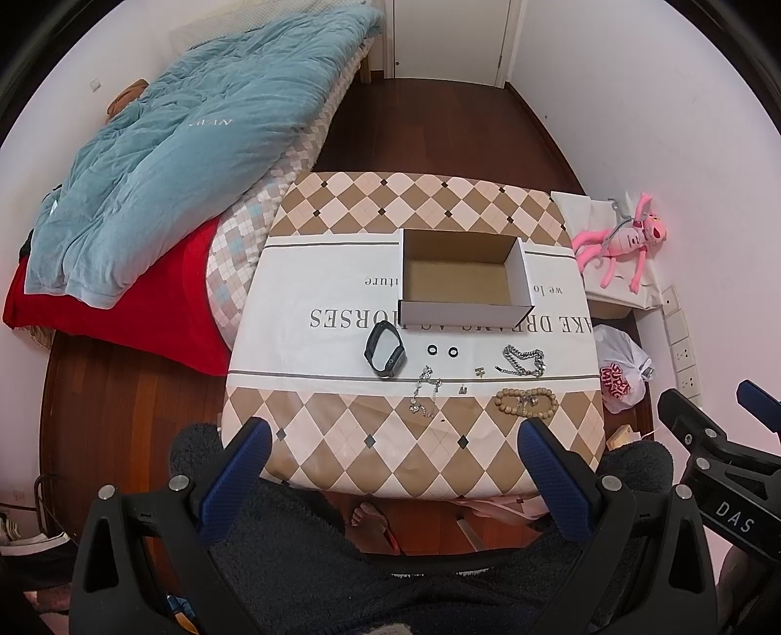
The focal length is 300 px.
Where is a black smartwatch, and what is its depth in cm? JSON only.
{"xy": [397, 358], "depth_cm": 37.5}
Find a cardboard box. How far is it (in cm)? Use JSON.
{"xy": [459, 279], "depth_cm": 45.2}
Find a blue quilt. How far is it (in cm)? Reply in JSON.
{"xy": [183, 151], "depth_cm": 36.2}
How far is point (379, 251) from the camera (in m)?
0.47
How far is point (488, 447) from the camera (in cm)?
35.9
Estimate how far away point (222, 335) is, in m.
0.49
